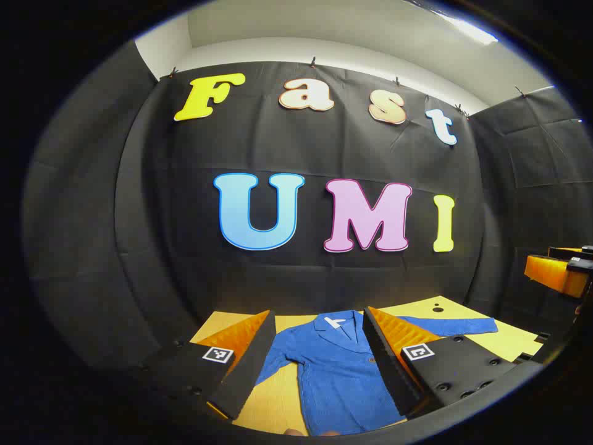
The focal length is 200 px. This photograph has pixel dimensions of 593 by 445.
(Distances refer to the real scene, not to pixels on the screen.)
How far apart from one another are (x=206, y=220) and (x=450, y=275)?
4.011ft

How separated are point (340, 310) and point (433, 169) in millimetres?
873

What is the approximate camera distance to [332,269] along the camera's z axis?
2.483ft

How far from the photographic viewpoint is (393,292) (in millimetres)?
767

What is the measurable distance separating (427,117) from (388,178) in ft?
1.760

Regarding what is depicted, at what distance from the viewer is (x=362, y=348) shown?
0.458m

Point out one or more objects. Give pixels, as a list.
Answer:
- blue jacket [334,377]
- yellow table [278,402]

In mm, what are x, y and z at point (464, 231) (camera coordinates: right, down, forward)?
(892, 49, 778)

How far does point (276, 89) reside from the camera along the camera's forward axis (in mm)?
695

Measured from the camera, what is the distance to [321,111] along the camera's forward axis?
2.359 feet

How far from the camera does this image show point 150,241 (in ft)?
2.270

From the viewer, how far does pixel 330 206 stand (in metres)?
0.743

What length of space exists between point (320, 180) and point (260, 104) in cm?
46.2

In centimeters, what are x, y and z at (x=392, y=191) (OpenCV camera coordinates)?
(39.4, -14.7, 73.9)

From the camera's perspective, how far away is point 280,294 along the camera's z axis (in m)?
0.757
